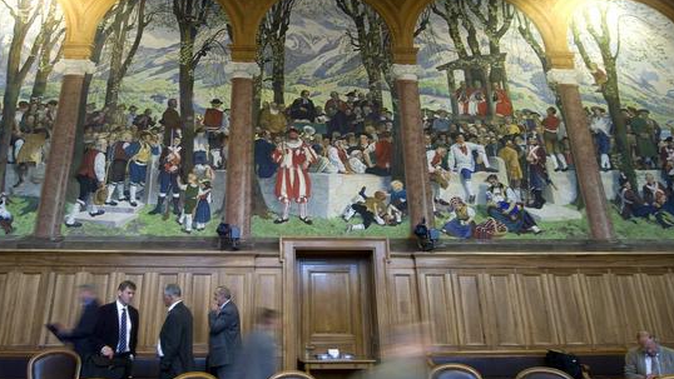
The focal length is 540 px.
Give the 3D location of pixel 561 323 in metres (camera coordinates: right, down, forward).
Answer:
(3.31, 1.97, 7.97)

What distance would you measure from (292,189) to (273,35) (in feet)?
9.90

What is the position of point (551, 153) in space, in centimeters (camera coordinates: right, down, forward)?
(365, -62, 920)

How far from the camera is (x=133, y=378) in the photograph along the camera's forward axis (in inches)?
274

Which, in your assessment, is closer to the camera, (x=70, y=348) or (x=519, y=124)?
(x=70, y=348)

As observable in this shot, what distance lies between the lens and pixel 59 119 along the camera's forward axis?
28.0 ft

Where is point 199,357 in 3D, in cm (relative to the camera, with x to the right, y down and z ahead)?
(-187, 228, 726)

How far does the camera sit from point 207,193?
837 cm

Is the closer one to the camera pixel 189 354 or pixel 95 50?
pixel 189 354

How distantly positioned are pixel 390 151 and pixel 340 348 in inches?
128

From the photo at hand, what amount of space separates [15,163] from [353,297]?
5.64 metres

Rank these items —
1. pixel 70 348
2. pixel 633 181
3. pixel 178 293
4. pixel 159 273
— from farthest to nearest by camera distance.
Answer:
pixel 633 181, pixel 159 273, pixel 70 348, pixel 178 293

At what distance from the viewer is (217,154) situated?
340 inches

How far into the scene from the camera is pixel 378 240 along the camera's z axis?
26.8 feet

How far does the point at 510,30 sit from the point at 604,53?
1796 mm

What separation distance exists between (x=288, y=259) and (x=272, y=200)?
3.42ft

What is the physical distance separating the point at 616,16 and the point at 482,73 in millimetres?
3131

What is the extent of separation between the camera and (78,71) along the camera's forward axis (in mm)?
8915

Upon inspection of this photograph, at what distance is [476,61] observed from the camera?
982cm

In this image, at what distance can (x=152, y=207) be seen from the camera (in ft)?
26.9

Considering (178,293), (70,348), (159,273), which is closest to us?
(178,293)

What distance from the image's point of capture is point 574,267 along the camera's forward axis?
8.31 meters

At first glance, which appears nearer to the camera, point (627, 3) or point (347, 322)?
point (347, 322)
